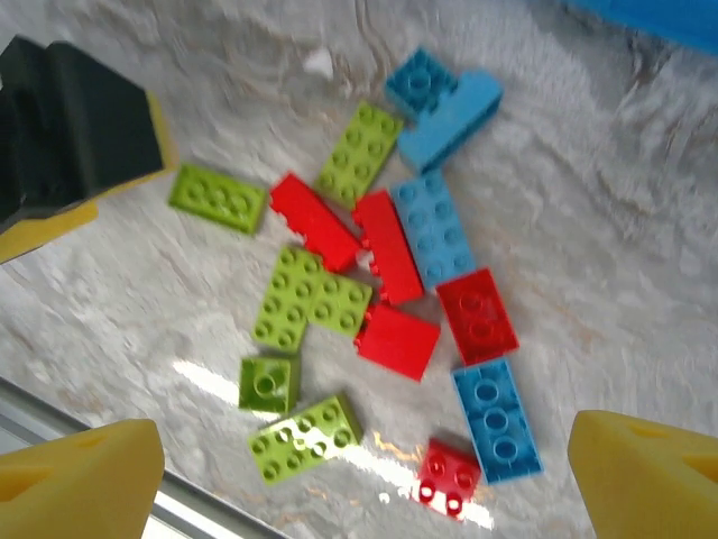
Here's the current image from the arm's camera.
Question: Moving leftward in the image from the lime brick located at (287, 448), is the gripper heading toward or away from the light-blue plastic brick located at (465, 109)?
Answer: away from

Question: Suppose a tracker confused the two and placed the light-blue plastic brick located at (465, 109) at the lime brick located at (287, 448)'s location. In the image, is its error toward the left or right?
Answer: left

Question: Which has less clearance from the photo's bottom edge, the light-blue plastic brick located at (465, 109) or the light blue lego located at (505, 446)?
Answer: the light blue lego

